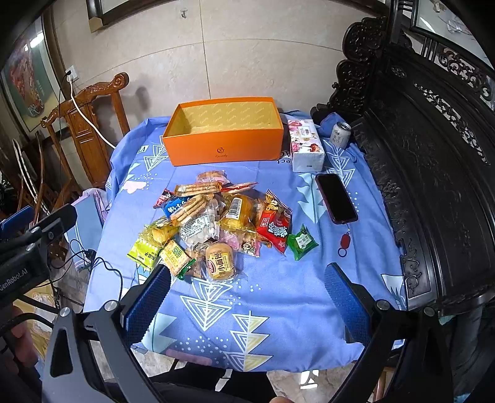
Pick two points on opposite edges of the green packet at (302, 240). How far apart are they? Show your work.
Actual span: about 5.2 cm
Endpoints: (291, 249), (310, 235)
Span in the image = sqrt((310 - 291)^2 + (249 - 235)^2) = 24 px
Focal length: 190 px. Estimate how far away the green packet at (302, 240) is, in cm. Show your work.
Distance = focal length * actual span / span in the image = 190 * 5.2 / 24 = 41.2 cm
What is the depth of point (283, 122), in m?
0.66
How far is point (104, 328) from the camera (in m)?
0.05
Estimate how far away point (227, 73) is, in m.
0.56
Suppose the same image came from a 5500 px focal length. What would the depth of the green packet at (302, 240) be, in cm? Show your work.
Distance = focal length * actual span / span in the image = 5500 * 5.2 / 24 = 1191.7 cm
